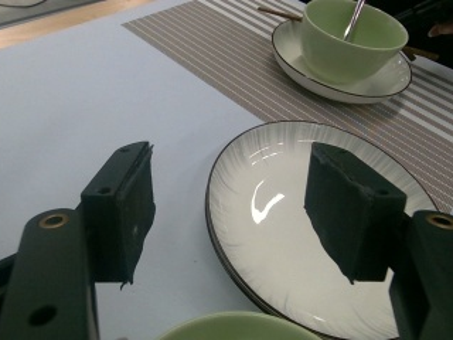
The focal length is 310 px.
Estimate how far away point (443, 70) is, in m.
0.45
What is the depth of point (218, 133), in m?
0.32
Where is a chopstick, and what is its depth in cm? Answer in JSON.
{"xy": [289, 16], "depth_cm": 43.1}
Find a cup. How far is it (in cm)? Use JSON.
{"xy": [343, 61], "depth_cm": 34.3}
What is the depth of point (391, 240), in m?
0.08
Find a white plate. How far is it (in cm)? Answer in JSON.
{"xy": [282, 269], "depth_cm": 22.1}
